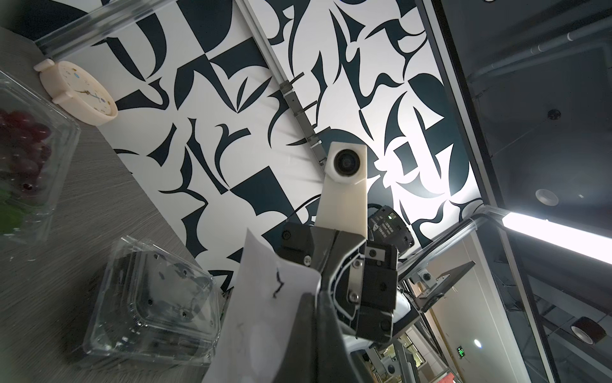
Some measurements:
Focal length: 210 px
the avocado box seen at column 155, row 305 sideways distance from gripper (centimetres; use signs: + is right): -22
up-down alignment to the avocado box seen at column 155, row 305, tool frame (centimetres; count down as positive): +18
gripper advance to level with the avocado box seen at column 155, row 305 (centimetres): 13
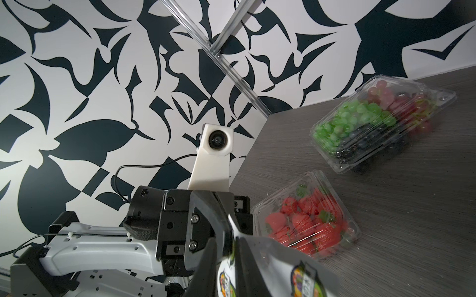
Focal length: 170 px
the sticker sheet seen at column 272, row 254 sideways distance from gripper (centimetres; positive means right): +2
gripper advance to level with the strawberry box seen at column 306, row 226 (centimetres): 17
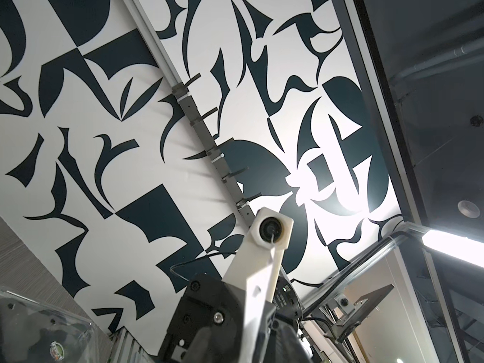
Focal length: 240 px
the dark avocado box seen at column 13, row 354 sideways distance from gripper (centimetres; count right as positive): -27
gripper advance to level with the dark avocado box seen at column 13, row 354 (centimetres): 11
